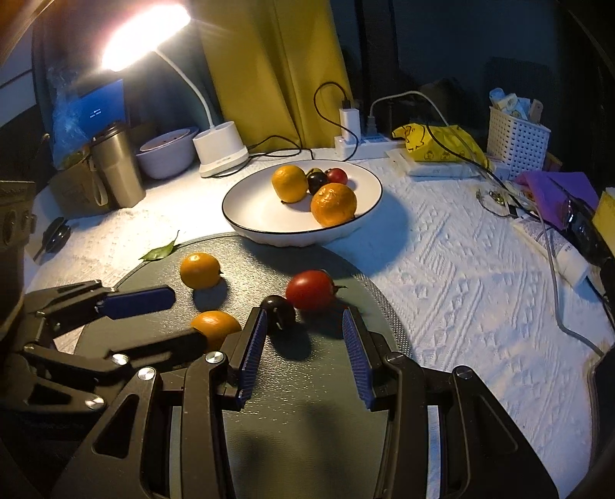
1. To crop away whatever lies beyond the steel tumbler, on the side opposite the dark tomato at (x=278, y=307), which edge of the image would you trim, left or right?
left
2. Trading the positions of the red tomato at (x=310, y=289) and the steel tumbler, which of them, the steel tumbler or the red tomato at (x=310, y=289), moves to the left?
the red tomato
3. A laser rangefinder at the camera fires one pulse that strikes both the steel tumbler and the dark tomato at (x=278, y=307). Does the reflection off the steel tumbler come back earlier?
no
